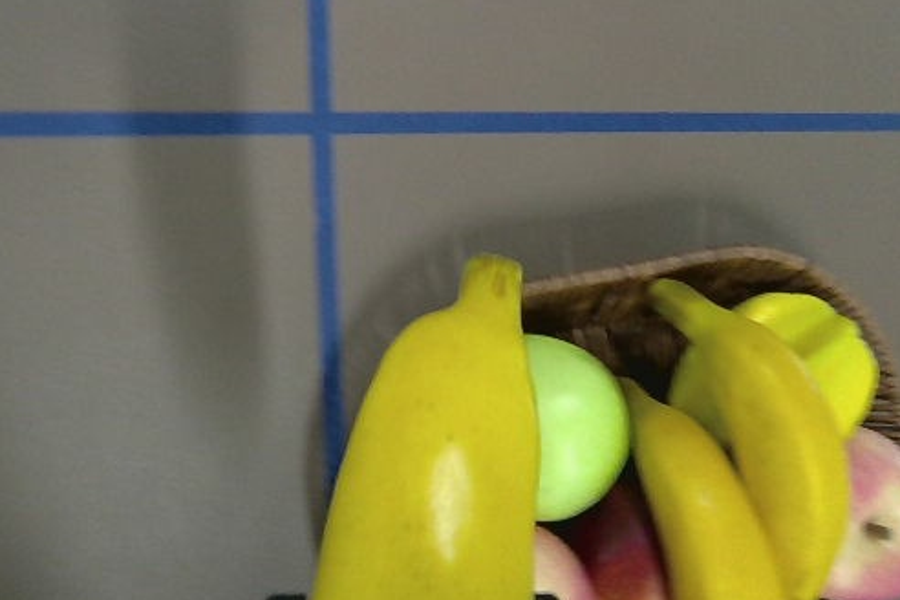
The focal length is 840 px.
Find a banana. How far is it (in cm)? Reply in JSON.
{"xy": [432, 513], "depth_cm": 14.6}
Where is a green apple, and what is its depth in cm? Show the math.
Position in the image: (582, 410)
Opposite edges: (574, 346), (586, 507)
Size in the image = sqrt((586 - 574)**2 + (507 - 346)**2) = 161 px
Actual size ~ 6.0 cm
Depth = focal length * actual size / size in the image = 840 * 6.0 / 161 = 31.3 cm
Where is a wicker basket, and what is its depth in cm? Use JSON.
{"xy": [595, 310], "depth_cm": 37.9}
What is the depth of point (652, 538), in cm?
31.4
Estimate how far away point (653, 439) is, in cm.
32.3
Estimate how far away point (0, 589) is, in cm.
35.0
